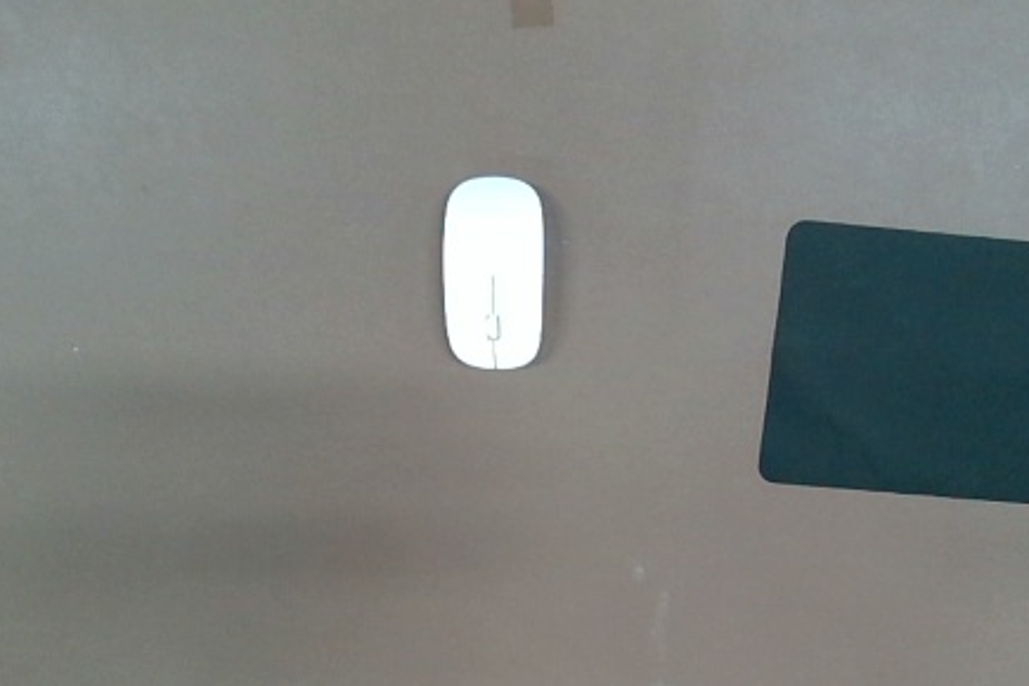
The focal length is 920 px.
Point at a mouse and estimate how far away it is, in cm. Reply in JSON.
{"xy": [493, 214], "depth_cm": 53.4}
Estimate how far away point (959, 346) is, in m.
0.564
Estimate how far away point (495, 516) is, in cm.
59.1
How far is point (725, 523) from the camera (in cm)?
59.2
